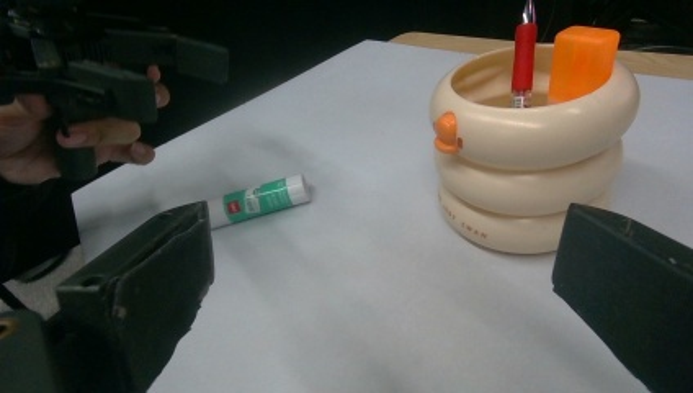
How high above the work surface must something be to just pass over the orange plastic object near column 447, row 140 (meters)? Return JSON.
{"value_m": 0.093}
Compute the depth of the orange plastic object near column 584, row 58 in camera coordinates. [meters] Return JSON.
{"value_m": 0.167}
